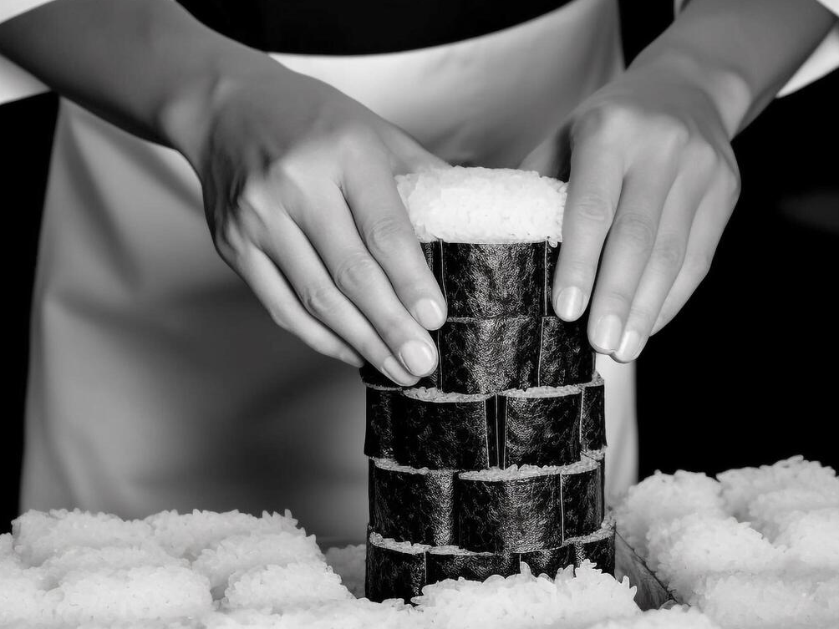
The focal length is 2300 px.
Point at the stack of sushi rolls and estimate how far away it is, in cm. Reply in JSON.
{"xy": [488, 404], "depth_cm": 76.4}
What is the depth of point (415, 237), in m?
0.764
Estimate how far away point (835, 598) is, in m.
0.749
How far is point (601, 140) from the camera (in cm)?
81.8
